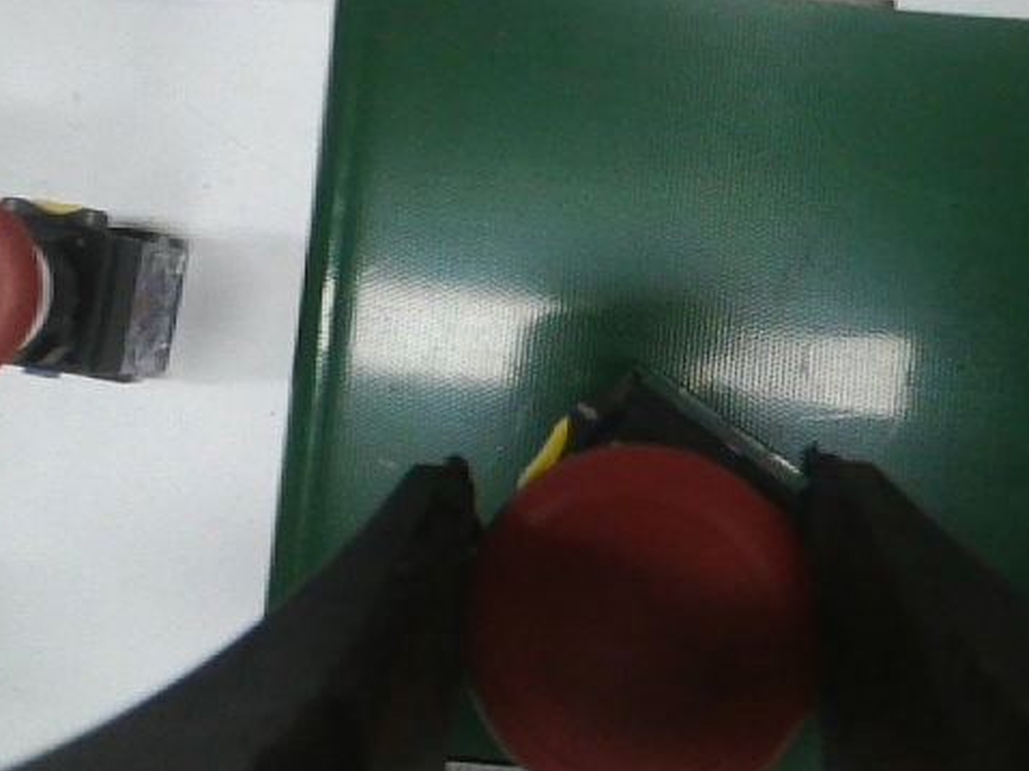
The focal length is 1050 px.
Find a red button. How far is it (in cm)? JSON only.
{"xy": [643, 608], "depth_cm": 11.4}
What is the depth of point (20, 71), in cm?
27.7
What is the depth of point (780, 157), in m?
0.207
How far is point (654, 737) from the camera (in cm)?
11.2
